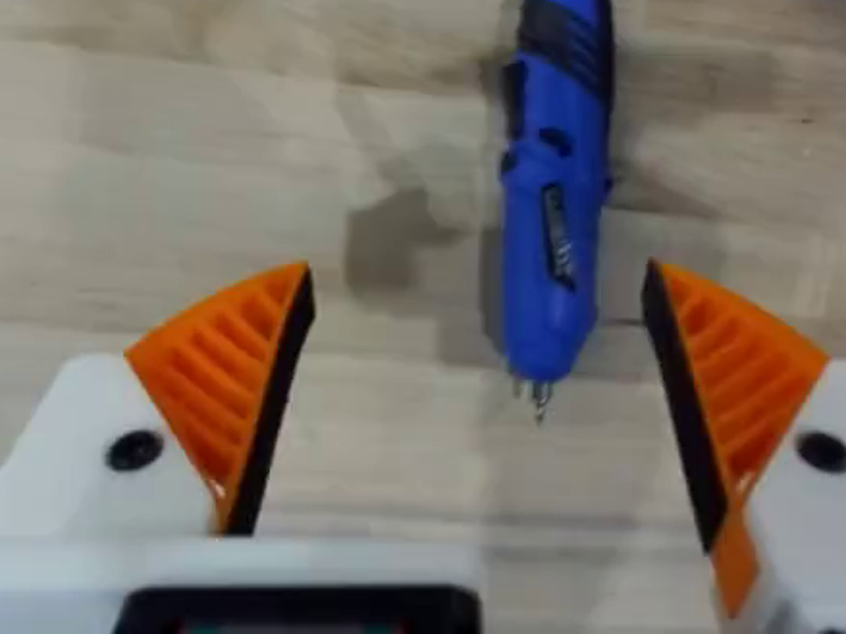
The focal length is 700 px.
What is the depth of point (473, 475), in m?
0.378
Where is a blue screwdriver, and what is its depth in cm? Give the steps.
Location: (557, 170)
Opposite edges: (499, 172), (609, 177)
Apparent span = √((609 − 499)² + (177 − 172)²) = 110 px
True span ≈ 5.2 cm
Distance = focal length × true span ÷ apparent span = 700 × 5.2 ÷ 110 = 33.1 cm
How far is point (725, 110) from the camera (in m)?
0.371
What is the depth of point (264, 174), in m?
0.356
